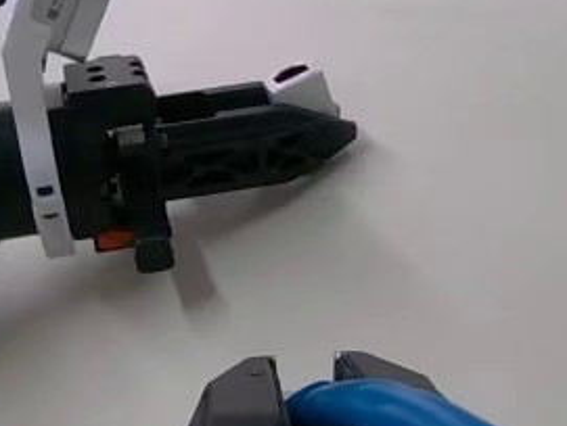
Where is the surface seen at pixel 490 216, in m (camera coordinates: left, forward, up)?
(-0.062, 0.254, -0.002)

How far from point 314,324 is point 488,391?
0.061m

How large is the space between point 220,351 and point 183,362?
0.54 inches

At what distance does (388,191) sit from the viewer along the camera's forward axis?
0.284 meters

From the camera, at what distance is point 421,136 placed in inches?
11.82

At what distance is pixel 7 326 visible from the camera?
312 millimetres

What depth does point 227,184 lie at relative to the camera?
0.308 m

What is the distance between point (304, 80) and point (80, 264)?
0.369 feet

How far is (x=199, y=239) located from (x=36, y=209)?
6.0 cm

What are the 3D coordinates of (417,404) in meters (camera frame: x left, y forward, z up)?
(-0.011, 0.069, -0.016)

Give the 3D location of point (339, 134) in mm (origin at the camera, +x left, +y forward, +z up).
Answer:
(-21, 313, 28)

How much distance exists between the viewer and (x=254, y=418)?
0.075m

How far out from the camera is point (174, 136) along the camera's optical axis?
0.296 meters

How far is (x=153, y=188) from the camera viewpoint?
289 millimetres

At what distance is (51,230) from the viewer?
0.960 feet

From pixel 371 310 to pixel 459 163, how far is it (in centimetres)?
6.6

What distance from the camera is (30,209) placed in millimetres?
297
